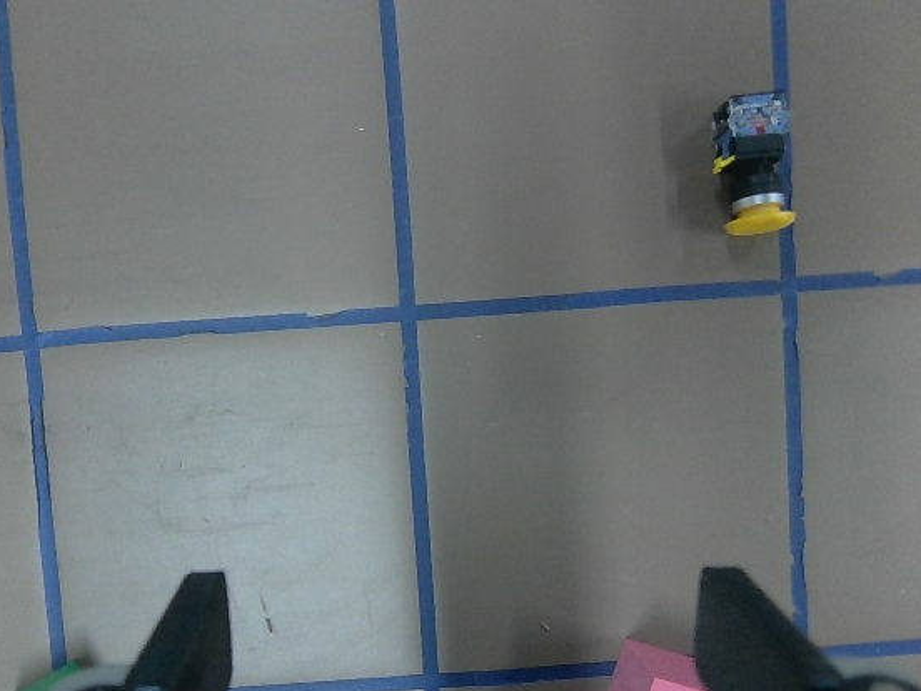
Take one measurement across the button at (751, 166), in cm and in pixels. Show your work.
Real span ≈ 8.0 cm
Edge pixels: (747, 94), (756, 232)
Span in the image = √((756 − 747)² + (232 − 94)²) = 138 px
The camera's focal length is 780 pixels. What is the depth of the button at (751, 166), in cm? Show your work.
Distance = focal length × real span / span in the image = 780 × 8.0 / 138 = 45.2 cm
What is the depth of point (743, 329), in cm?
49.0
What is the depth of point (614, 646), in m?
0.503
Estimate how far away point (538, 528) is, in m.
0.498
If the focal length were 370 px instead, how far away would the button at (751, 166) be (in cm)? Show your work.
Distance = focal length × real span / span in the image = 370 × 8.0 / 138 = 21.4 cm
